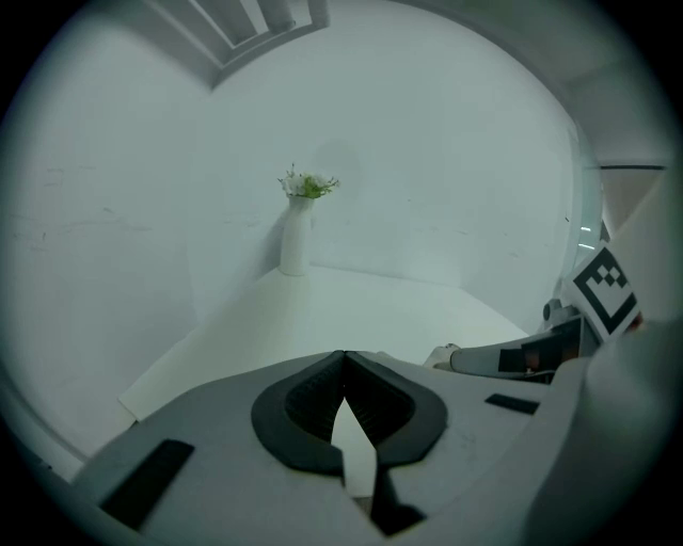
Query: Say which is nearer to the lens: point (276, 298) or point (207, 218).
Result: Point (276, 298)
Query: Between point (276, 298) and point (324, 330), what's the distance, in cm? Round it.
Result: ~14 cm
Query: How far is point (387, 227) from me, looking through this camera, in cm? Round it.
Result: ~59 cm
Query: From the camera's point of view, is point (359, 261) more than 100 cm away?
Result: No
Query: what is distance of point (369, 172) to the camera
In cm, please. Round it.
Result: ~53 cm
Query: how far behind point (324, 330), depth-wise, is point (481, 227), in cm? Round it.
Result: ~29 cm
